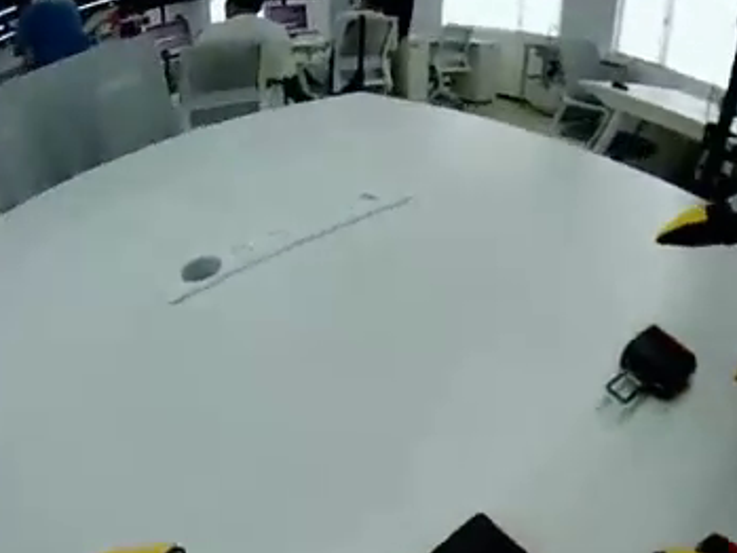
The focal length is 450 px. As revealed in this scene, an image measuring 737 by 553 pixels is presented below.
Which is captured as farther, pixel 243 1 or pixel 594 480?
pixel 243 1

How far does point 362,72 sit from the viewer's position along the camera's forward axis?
276.0 cm

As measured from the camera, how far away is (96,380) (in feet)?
0.97

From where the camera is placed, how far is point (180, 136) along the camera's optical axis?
89.6 cm

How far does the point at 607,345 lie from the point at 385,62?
3.01 m

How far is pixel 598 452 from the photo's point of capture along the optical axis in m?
0.23

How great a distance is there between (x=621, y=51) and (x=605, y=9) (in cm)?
48.7

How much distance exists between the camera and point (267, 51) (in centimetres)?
226.0

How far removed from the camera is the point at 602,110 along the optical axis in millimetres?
2044

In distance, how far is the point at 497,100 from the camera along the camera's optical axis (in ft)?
15.14

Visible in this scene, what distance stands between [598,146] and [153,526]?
8.240ft

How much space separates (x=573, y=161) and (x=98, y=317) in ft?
2.38

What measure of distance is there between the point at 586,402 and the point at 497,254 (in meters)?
0.19

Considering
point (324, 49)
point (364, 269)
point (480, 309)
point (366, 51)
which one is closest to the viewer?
point (480, 309)

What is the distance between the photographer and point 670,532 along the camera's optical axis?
17.8cm

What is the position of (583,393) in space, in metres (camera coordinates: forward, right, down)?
(0.273, 0.147, 0.078)

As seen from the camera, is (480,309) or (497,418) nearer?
(497,418)

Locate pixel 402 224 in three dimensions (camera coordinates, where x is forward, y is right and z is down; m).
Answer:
(0.480, 0.036, -0.056)

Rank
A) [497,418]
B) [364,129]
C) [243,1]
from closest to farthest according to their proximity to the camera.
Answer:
[497,418], [364,129], [243,1]

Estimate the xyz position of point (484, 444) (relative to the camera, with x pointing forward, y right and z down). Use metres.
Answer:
(0.244, 0.068, 0.098)

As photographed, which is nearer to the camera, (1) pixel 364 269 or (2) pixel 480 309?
(2) pixel 480 309

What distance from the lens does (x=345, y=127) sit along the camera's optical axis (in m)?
0.84

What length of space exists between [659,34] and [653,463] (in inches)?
184.67
